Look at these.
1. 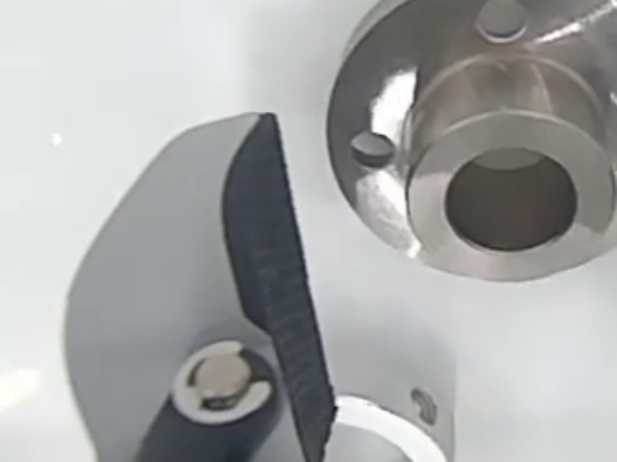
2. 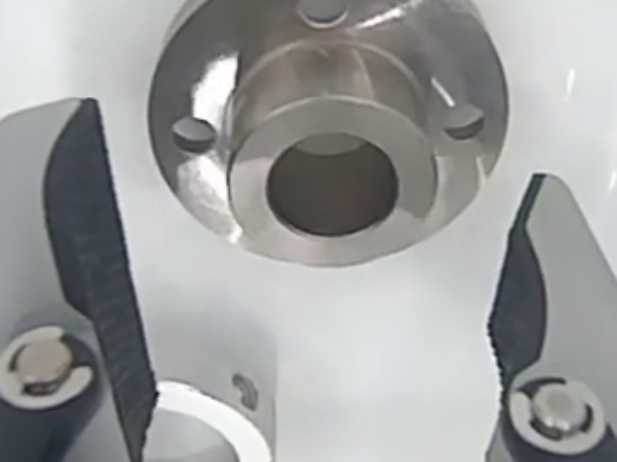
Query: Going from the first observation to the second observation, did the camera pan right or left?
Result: Right
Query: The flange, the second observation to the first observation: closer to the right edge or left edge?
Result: Right edge
